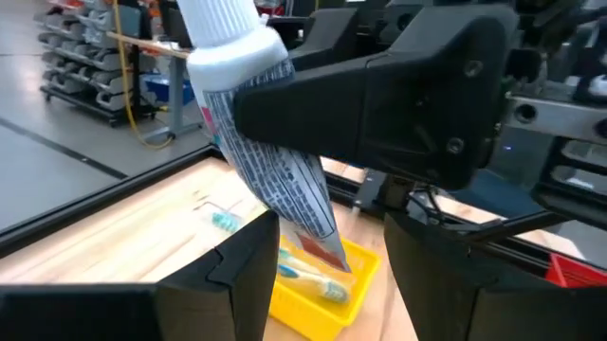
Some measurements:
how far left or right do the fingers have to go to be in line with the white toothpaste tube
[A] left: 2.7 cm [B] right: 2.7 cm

A

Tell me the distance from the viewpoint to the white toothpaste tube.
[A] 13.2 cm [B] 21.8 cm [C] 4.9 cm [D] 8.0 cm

D

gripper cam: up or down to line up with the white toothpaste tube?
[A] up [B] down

A

